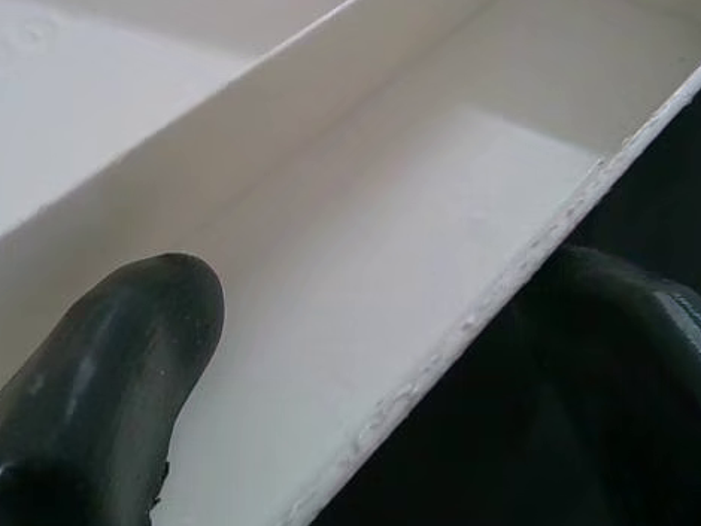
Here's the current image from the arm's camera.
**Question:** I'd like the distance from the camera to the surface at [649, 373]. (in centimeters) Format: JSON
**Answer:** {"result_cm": 7.0}

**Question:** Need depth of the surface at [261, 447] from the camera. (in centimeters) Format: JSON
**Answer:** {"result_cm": 9.6}

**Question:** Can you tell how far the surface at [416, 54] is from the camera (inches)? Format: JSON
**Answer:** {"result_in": 6.2}

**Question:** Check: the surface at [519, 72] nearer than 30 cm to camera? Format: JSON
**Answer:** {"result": true}

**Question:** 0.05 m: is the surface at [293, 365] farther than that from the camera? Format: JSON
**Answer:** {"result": true}

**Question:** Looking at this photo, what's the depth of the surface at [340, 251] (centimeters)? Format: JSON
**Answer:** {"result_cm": 12.2}

